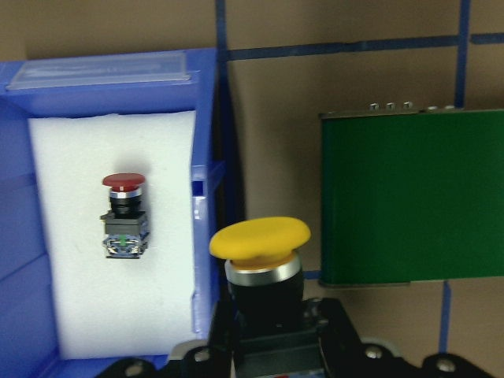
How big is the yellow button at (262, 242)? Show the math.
True size ≈ 4.2 cm
Endpoints: (210, 249), (310, 237)
Apparent size = √((310 - 210)² + (249 - 237)²) = 101 px
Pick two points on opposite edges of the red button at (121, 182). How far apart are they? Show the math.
True size ≈ 3.4 cm
Endpoints: (102, 182), (142, 182)
Apparent size = 142 - 102 = 40 px
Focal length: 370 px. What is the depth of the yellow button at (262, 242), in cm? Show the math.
Depth = focal length × true size / apparent size = 370 × 4.2 / 101 = 15.4 cm
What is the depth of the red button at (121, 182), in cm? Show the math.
Depth = focal length × true size / apparent size = 370 × 3.4 / 40 = 31.4 cm
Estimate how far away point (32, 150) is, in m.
0.356
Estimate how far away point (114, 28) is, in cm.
36.3
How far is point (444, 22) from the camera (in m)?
0.358
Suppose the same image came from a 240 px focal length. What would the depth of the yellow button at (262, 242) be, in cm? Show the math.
Depth = focal length × true size / apparent size = 240 × 4.2 / 101 = 10.0 cm
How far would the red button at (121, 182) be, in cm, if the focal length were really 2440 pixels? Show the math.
Depth = focal length × true size / apparent size = 2440 × 3.4 / 40 = 207.4 cm
